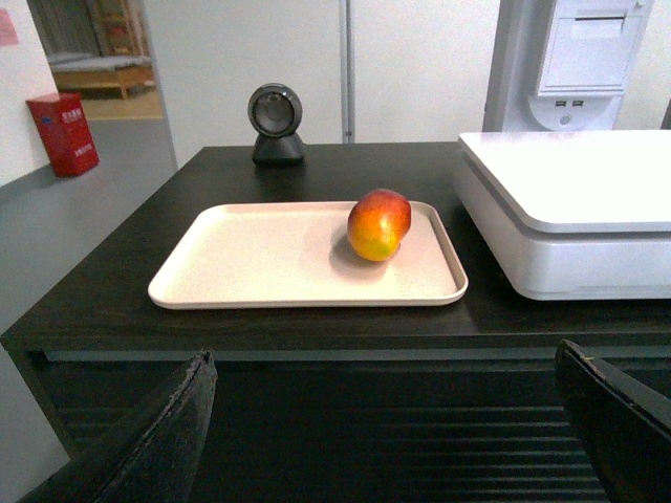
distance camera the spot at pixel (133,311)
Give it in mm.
391 millimetres

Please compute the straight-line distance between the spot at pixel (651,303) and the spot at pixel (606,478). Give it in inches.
14.4 inches

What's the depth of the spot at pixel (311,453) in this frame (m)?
0.409 metres

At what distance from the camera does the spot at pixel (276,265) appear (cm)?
45.4 centimetres

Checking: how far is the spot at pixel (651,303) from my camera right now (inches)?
14.8 inches

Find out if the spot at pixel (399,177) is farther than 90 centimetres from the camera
no

